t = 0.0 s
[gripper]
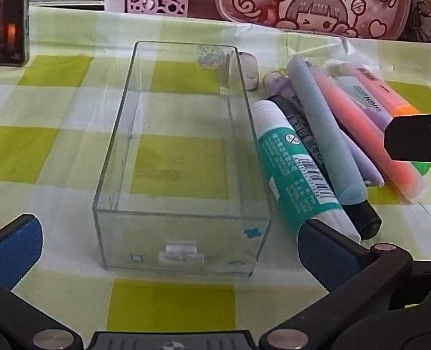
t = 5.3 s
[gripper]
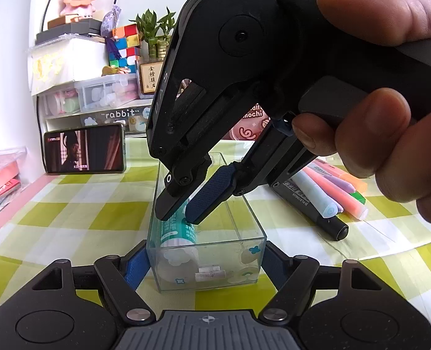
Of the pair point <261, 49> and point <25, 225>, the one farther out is point <25, 225>.
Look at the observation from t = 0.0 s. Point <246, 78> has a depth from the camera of 0.309 metres.
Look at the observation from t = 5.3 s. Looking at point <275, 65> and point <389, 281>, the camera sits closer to point <275, 65>.
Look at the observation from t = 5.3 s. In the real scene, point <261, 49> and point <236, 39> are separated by 0.011 metres, point to point.
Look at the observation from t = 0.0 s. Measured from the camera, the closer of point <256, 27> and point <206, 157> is point <206, 157>.
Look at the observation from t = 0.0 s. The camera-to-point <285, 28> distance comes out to 0.398 metres.
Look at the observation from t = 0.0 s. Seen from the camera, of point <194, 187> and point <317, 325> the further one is point <194, 187>.
